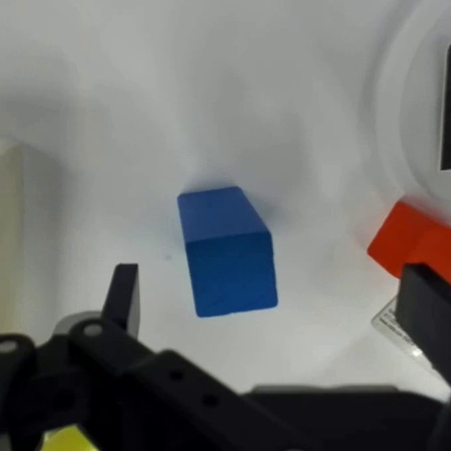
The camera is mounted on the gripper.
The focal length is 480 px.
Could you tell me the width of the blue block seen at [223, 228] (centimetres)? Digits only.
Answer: 3.0
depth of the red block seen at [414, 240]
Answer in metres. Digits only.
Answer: 0.204
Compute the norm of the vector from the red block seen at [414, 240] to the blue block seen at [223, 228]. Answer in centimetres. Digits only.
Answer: 8.8
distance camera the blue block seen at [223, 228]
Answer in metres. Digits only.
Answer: 0.177
